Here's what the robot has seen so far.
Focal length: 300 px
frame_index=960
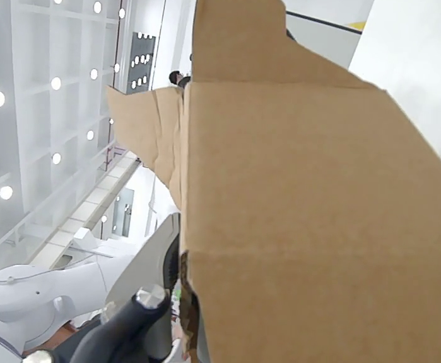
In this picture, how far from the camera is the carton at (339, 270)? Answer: 0.06 metres
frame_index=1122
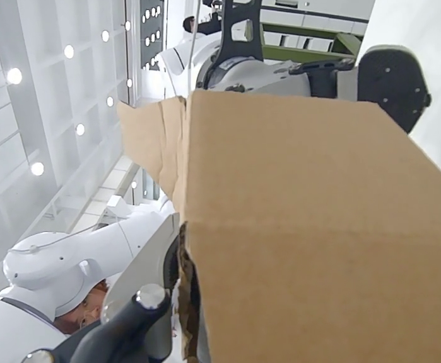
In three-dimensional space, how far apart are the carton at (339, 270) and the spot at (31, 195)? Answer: 5.73 metres
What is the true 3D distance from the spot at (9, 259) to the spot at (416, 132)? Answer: 0.59 metres
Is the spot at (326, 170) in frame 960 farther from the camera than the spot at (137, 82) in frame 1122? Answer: no
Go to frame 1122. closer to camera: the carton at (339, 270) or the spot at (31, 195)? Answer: the carton at (339, 270)
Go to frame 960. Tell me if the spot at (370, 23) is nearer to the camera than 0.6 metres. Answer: yes
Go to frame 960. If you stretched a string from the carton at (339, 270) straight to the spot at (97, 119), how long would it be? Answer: 7.21 metres
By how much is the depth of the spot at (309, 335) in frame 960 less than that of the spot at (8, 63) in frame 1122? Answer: 4.22 metres
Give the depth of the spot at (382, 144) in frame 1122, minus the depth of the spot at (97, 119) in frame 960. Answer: -6.47 metres
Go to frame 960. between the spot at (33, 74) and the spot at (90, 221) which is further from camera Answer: the spot at (90, 221)
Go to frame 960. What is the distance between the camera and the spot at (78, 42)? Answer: 5.60 metres
